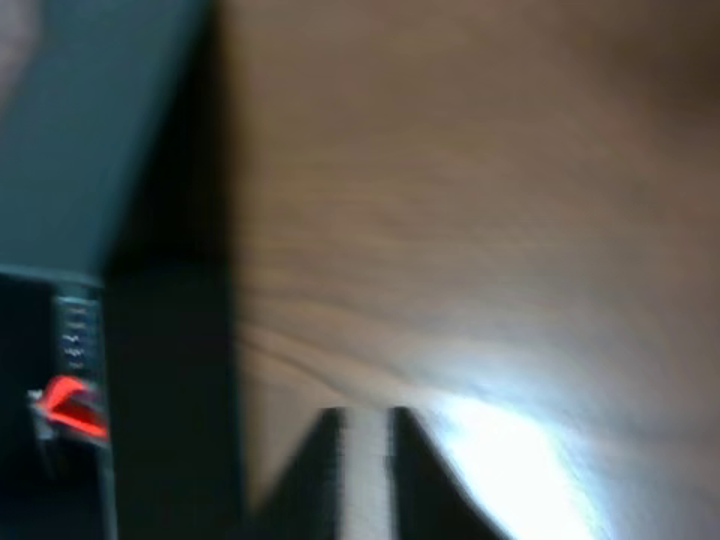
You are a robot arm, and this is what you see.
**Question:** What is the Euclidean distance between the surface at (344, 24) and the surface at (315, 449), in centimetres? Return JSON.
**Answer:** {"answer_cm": 20.3}

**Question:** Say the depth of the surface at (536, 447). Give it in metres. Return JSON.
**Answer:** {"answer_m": 0.197}

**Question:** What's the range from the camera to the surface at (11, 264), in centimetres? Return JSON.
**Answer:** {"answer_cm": 25.7}

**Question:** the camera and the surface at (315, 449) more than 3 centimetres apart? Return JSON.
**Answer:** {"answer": true}

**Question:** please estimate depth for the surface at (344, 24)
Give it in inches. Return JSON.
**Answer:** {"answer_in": 8.7}

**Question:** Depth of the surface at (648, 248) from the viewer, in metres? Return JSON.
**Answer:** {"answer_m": 0.167}

